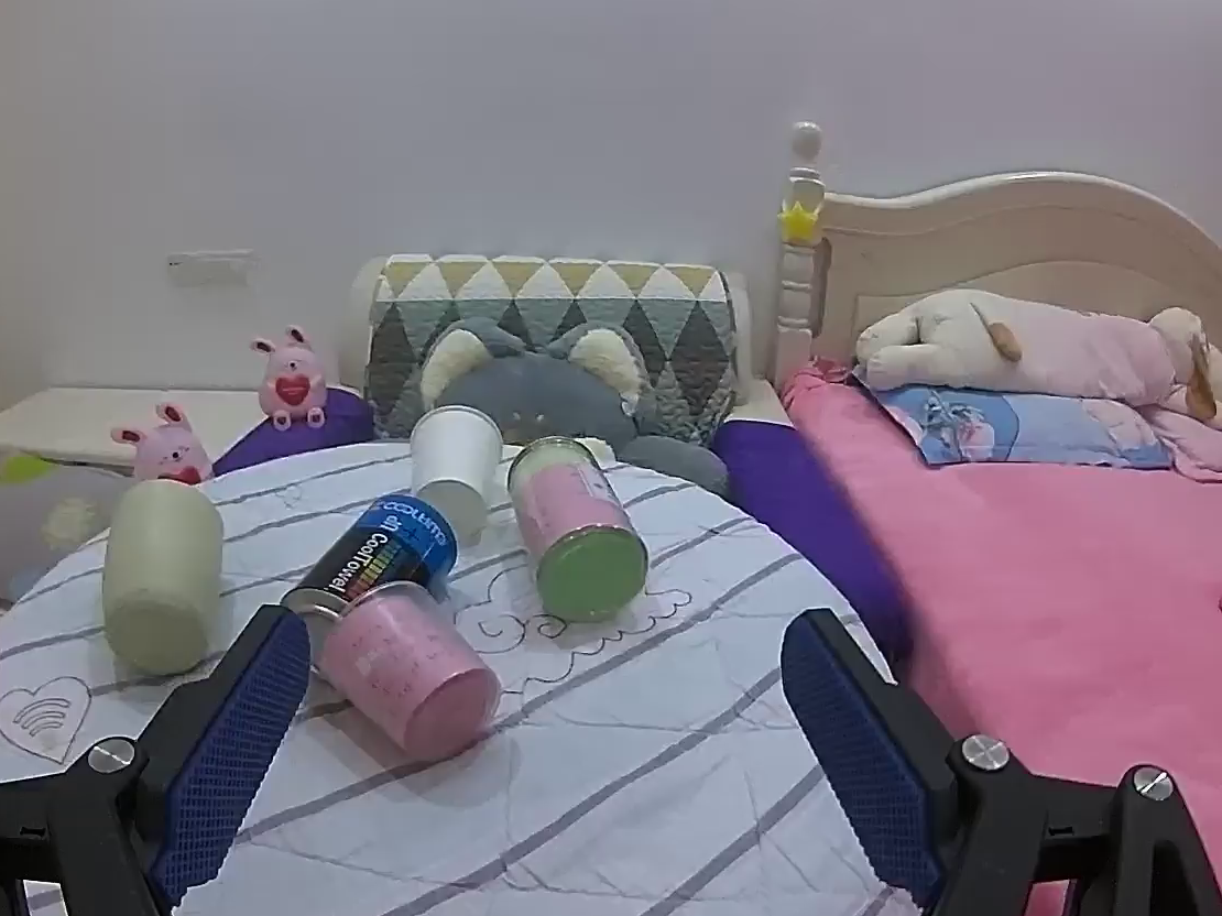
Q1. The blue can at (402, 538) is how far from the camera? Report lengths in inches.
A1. 14.4 in.

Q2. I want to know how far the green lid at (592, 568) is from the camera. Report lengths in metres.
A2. 0.373 m.

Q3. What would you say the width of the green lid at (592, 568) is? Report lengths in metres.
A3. 0.064 m.

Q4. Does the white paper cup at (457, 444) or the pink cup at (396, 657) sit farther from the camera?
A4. The white paper cup.

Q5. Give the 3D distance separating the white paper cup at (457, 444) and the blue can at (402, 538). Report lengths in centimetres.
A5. 13.5 cm.

